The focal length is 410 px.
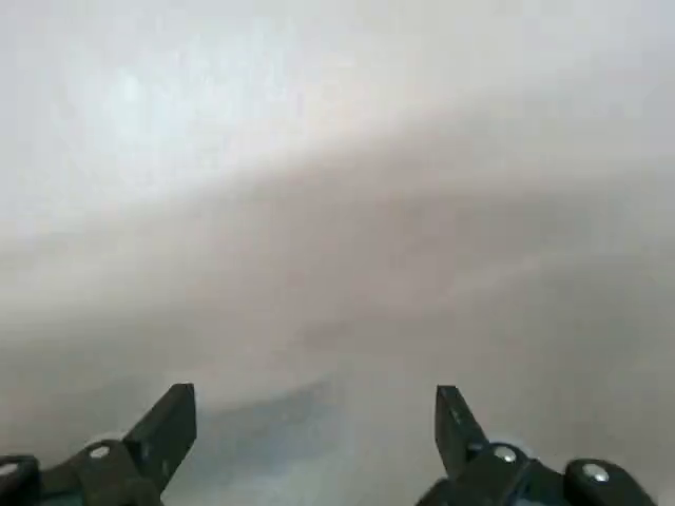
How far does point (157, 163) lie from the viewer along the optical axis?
0.182 metres

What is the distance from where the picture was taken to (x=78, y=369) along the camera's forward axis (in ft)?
0.687

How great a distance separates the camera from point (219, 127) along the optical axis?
0.177m

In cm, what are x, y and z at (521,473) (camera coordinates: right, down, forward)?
(4.0, 4.7, 8.9)

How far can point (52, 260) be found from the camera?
0.640 ft

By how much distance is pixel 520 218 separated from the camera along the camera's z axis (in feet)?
0.602

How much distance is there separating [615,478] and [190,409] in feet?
0.398

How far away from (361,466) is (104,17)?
244 millimetres

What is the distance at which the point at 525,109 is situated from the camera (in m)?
0.172

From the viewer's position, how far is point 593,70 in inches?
6.59

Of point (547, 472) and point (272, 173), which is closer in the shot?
point (547, 472)

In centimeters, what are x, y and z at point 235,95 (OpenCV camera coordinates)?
(-4.4, -7.0, 17.4)

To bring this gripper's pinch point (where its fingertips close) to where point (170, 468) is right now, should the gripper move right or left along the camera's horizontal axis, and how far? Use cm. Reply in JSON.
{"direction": "left", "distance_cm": 4.2}

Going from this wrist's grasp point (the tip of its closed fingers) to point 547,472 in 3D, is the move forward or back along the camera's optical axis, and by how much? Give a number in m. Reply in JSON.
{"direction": "back", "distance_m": 0.059}

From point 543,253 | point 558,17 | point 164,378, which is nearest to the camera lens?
point 558,17

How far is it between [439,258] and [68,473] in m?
0.153

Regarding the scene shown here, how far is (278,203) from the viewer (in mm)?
185

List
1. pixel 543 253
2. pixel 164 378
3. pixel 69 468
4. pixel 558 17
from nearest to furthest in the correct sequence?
pixel 69 468 → pixel 558 17 → pixel 543 253 → pixel 164 378

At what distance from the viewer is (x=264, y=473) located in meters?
0.222

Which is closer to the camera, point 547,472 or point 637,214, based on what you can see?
point 547,472

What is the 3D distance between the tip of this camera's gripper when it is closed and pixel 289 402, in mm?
62

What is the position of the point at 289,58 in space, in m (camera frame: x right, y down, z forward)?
(-0.021, -0.084, 0.170)

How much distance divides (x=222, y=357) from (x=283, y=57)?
5.63 inches

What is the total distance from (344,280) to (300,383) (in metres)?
0.059

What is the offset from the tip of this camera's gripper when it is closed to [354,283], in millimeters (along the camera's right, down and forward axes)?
(16, -39, 37)

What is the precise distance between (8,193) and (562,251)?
257 mm

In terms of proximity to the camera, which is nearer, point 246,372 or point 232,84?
point 232,84
